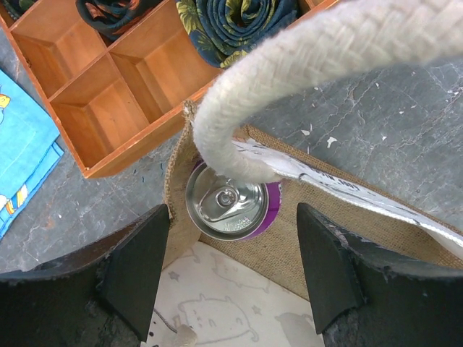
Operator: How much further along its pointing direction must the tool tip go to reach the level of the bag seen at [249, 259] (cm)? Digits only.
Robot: 3.7
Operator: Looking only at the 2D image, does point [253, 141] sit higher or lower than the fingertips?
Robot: higher
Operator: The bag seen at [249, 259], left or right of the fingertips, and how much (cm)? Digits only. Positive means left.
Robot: -1.7
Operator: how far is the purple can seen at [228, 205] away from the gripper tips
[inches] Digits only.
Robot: 1.1
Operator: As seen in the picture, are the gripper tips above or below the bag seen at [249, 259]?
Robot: above
